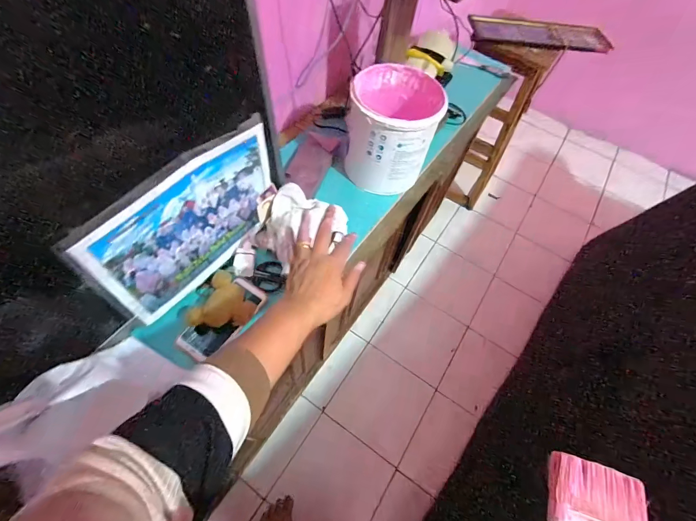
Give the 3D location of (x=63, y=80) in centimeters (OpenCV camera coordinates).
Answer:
(-24.5, -15.5, 28.7)

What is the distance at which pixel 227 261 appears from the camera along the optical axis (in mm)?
600

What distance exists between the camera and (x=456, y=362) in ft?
4.052

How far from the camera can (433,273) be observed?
1445 millimetres

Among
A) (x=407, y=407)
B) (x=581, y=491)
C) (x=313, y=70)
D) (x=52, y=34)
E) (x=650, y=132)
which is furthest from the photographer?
(x=650, y=132)

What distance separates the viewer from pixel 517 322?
1305mm

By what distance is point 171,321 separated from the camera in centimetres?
55.0

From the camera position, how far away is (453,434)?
3.697ft

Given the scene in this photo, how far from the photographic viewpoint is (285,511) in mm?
971

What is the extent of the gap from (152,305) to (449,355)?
1050mm

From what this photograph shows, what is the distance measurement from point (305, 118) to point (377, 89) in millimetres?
232

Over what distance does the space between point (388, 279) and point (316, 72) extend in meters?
0.840

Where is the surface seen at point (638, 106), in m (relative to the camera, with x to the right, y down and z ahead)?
(1.447, -0.770, 1.661)

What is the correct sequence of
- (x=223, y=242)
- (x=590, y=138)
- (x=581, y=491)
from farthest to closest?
(x=590, y=138)
(x=223, y=242)
(x=581, y=491)

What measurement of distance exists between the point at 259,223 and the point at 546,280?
1301mm

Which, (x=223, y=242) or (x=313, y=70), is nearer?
(x=223, y=242)

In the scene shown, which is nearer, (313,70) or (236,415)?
(236,415)

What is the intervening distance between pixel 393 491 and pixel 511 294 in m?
0.866

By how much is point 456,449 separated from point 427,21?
1372 millimetres

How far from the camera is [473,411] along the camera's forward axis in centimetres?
115.0

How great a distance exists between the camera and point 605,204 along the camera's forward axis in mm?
1613

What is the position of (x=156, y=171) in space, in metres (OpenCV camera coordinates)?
(-0.233, -0.108, 0.405)

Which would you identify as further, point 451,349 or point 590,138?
point 590,138
